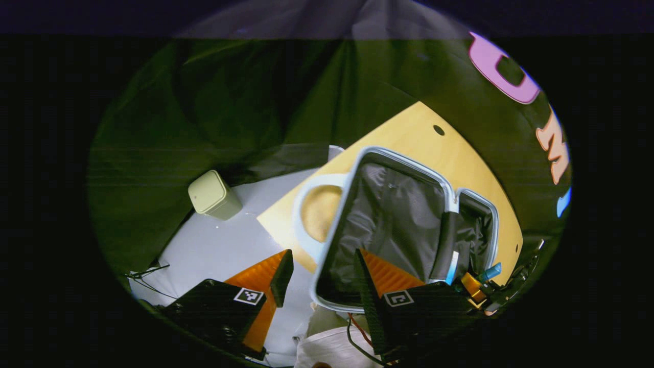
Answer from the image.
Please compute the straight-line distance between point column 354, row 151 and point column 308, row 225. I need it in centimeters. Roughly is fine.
Best guess: 20 cm.
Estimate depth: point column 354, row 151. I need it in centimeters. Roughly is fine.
I'd estimate 35 cm.
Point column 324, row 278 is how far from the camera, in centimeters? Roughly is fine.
About 19 cm from the camera.
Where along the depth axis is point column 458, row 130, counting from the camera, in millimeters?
Close to 482 mm.
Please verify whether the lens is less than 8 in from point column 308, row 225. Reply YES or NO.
NO.
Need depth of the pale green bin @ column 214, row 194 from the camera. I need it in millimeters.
It's roughly 632 mm from the lens.
